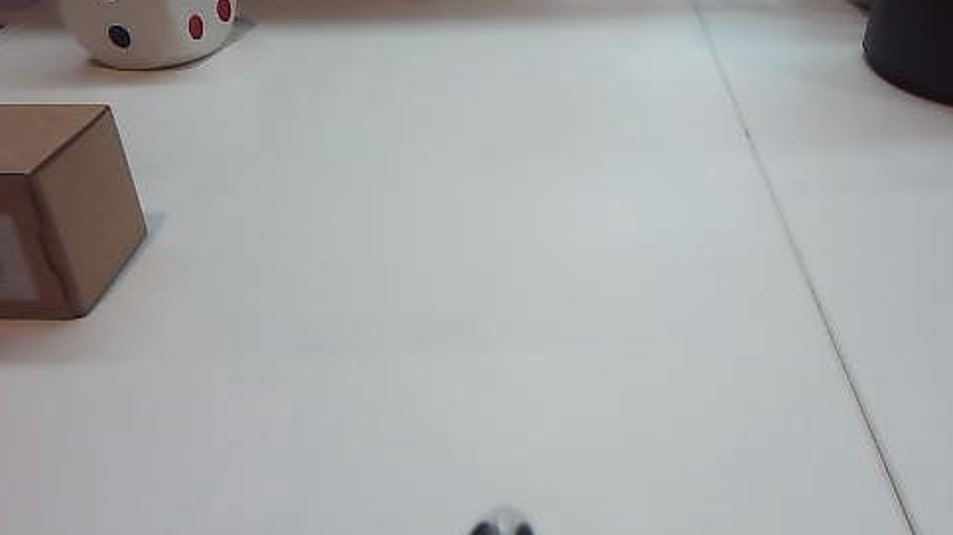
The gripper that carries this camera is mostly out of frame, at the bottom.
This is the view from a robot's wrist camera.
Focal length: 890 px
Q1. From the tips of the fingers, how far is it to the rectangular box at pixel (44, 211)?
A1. Something like 31.8 centimetres.

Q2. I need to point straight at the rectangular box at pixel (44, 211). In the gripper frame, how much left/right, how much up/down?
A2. It's 20.2 centimetres left and 10.8 centimetres down.

